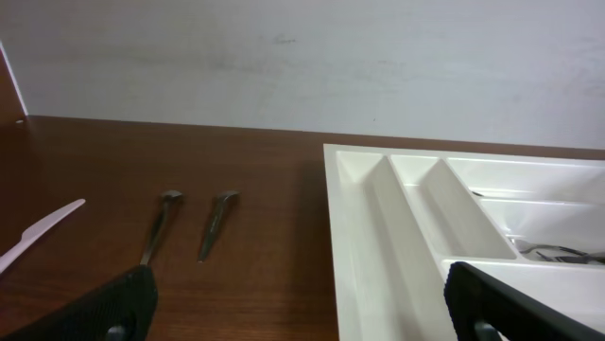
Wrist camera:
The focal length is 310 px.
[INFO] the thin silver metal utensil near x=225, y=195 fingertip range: 0.34 m
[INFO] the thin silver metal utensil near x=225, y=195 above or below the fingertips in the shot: above
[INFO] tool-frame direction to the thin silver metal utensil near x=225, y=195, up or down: down
